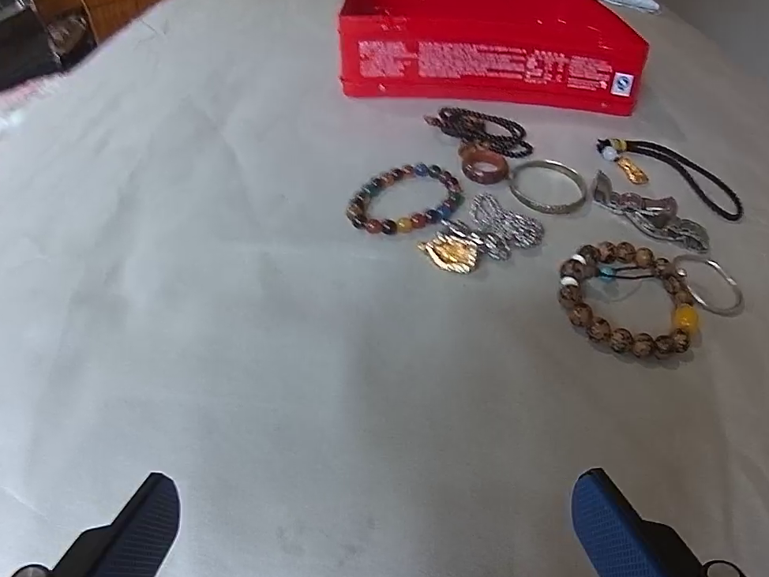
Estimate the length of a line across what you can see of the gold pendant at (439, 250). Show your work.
Actual size ~ 3.1 cm
Edges: (417, 245), (477, 260)
Apparent size = sqrt((477 - 417)**2 + (260 - 245)**2) = 62 px
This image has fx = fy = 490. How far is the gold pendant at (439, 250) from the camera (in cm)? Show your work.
Depth = focal length * actual size / apparent size = 490 * 3.1 / 62 = 24.5 cm
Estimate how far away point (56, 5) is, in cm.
169.7
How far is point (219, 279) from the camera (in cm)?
23.0
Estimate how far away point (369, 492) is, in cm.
16.7
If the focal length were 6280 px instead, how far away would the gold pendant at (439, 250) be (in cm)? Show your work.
Depth = focal length * actual size / apparent size = 6280 * 3.1 / 62 = 314.0 cm
